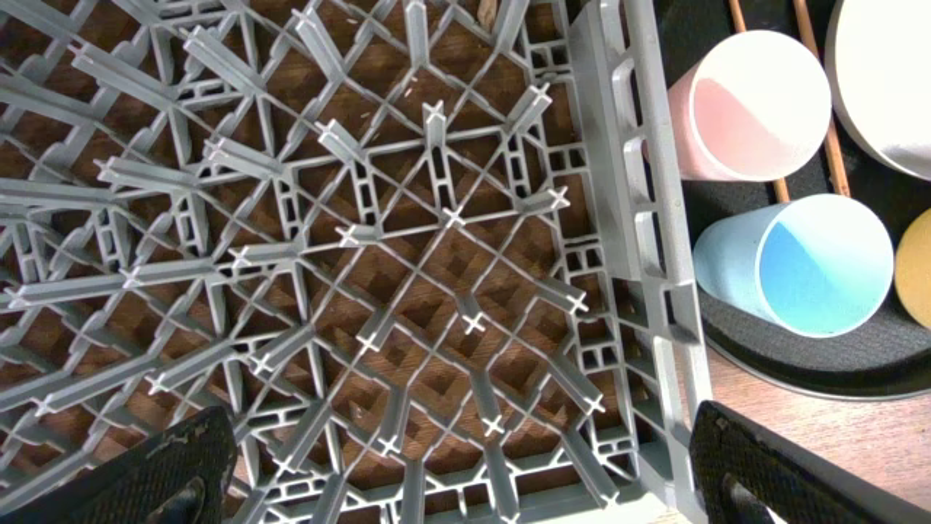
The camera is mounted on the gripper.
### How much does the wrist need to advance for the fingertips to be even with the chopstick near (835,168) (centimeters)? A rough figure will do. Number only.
26

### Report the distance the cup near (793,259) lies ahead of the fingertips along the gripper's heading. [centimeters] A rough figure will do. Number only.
20

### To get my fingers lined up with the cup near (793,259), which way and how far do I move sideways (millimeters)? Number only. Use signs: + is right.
+208

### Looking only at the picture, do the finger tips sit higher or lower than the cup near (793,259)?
lower

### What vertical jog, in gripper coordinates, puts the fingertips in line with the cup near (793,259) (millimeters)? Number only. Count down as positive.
+57

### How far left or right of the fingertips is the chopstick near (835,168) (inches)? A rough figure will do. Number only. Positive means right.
+10

